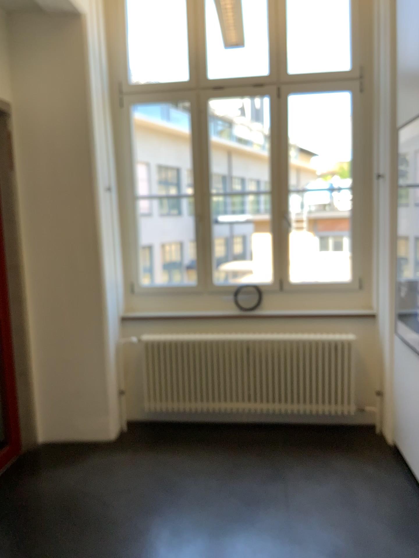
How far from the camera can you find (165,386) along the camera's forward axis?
3.71m

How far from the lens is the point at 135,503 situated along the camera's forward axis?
8.91 feet

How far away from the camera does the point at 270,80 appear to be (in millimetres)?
3637

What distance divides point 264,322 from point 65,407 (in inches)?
64.6

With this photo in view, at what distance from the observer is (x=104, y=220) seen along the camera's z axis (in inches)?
143

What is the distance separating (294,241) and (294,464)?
1656mm

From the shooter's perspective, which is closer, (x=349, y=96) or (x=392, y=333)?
(x=392, y=333)

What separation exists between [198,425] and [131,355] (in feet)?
2.52

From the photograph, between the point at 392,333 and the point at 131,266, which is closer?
the point at 392,333

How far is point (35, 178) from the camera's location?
3.34 meters

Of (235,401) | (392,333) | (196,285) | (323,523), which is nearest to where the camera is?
(323,523)

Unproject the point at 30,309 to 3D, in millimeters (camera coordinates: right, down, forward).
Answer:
(-1279, 264, 3408)

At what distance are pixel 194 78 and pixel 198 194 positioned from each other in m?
0.87

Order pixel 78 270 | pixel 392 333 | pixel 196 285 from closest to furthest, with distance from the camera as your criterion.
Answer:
pixel 392 333
pixel 78 270
pixel 196 285

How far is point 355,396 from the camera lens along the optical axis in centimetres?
368

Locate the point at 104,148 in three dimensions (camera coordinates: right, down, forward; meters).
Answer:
(-0.81, -0.97, 3.68)

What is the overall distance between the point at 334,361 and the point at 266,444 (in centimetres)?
80

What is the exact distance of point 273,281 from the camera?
384 cm

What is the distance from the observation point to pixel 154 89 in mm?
3752

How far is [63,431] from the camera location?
356 centimetres

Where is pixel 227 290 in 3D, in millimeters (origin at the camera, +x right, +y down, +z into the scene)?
(151, 140, 3904)

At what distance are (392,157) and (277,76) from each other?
119 centimetres

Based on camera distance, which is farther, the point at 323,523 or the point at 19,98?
the point at 19,98
